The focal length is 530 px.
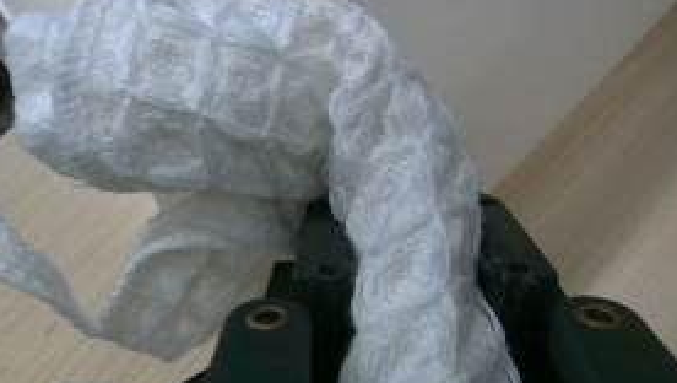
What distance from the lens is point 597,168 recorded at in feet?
0.733

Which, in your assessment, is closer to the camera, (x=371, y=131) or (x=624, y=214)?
(x=371, y=131)

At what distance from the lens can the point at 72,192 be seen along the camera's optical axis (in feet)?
1.148

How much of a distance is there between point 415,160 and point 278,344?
0.032 m

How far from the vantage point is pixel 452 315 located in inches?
2.66

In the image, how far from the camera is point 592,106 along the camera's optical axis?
9.45 inches

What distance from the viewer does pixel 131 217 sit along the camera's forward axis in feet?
1.036

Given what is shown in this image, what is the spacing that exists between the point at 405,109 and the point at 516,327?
0.036 m

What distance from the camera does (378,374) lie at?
6.6cm

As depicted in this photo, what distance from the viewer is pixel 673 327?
0.593ft

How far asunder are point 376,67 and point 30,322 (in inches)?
11.66

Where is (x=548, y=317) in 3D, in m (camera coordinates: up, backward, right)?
(-0.018, -0.076, 0.031)

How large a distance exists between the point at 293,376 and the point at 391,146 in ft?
0.118

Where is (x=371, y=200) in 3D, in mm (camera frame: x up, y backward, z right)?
(-1, -79, 5)

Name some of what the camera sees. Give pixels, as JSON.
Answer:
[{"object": "cloth", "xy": [207, 84]}, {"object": "tub", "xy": [523, 11]}]

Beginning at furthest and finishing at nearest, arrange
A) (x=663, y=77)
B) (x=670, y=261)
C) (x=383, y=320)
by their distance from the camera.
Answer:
(x=663, y=77)
(x=670, y=261)
(x=383, y=320)

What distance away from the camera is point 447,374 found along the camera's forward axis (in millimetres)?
64

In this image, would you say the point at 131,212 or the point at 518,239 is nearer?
the point at 518,239
